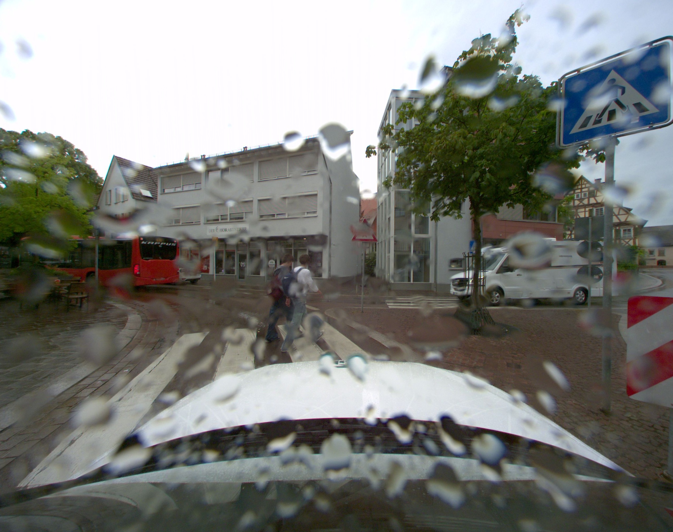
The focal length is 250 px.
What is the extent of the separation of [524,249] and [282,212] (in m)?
13.6

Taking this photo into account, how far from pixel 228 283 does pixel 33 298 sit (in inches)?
364

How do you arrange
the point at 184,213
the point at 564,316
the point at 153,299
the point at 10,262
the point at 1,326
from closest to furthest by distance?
the point at 564,316
the point at 1,326
the point at 153,299
the point at 184,213
the point at 10,262

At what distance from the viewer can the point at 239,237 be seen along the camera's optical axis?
59.6ft

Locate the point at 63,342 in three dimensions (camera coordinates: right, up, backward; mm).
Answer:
(-5257, -1462, -4772)

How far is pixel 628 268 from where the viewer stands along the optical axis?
2742 centimetres

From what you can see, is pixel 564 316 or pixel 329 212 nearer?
pixel 564 316

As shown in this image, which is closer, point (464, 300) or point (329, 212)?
point (464, 300)

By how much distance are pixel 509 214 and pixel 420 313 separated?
1292 cm

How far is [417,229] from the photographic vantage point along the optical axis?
19228 millimetres

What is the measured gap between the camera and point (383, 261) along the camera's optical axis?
61.4 ft

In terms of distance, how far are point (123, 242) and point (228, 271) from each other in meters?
9.43

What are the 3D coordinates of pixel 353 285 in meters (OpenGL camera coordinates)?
(0.87, -1.47, -17.61)

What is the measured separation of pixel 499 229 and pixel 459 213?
10.0 meters

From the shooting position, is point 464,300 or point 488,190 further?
point 464,300

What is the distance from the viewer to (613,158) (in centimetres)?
238

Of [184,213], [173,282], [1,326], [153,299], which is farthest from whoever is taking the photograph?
[184,213]

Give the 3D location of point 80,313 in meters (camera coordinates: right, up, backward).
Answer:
(-7.71, -1.42, -7.44)

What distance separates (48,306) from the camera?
8278 millimetres

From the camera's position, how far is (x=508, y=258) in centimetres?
1257

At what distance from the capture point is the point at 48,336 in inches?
203

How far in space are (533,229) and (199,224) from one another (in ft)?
78.4

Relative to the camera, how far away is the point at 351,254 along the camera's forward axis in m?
21.7
